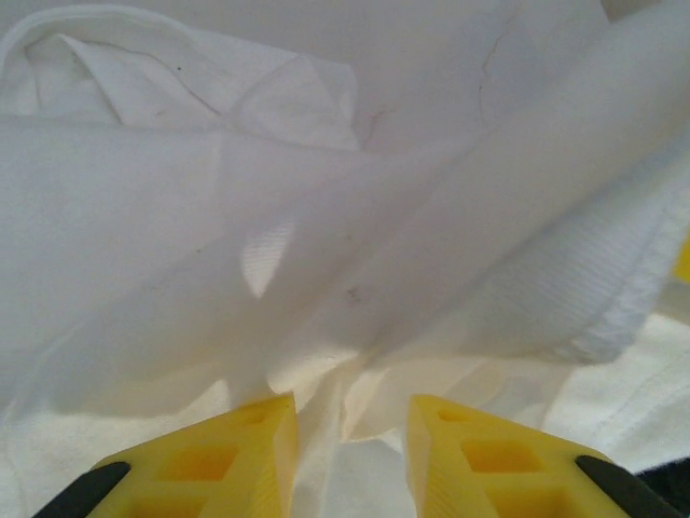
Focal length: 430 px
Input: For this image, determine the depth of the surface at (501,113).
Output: The depth is 34.9cm.
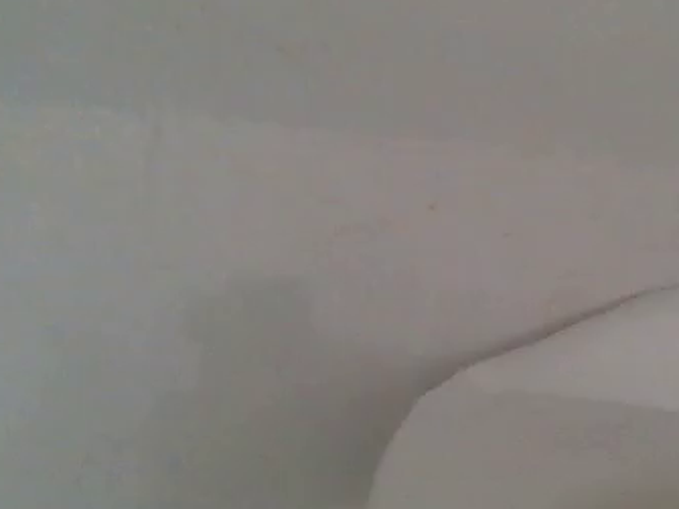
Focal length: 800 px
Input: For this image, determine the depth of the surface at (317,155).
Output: The depth is 21.3cm.
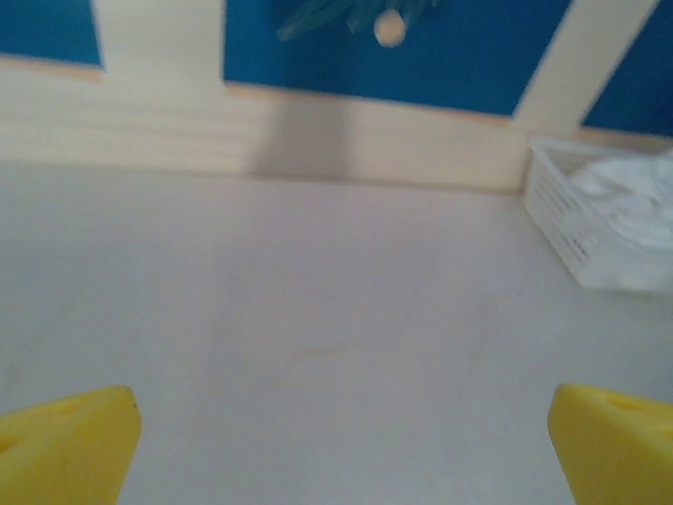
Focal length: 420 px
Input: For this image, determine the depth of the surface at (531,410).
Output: The depth is 38.7cm.
